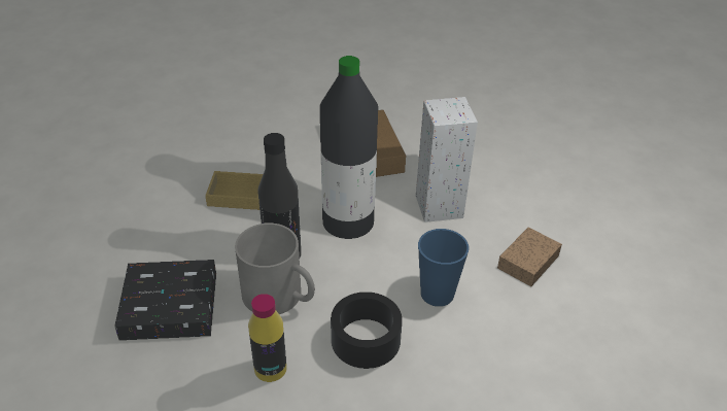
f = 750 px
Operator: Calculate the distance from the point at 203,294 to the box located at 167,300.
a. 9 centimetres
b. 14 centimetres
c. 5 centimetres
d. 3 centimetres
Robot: c
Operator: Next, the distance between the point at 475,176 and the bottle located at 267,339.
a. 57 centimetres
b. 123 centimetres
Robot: a
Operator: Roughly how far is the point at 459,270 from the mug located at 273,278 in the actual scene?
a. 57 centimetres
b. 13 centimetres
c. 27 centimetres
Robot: c
